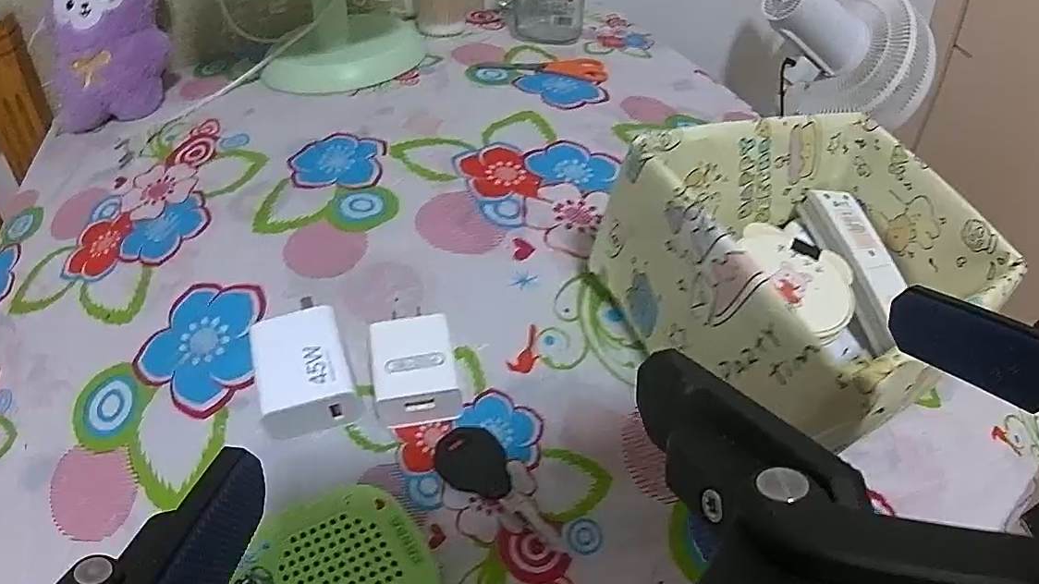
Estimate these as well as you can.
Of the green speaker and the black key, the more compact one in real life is the black key.
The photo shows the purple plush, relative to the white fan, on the left.
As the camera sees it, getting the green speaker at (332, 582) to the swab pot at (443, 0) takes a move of 2.4 cm to the right, 43.9 cm up and 35.9 cm forward.
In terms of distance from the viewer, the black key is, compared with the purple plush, closer.
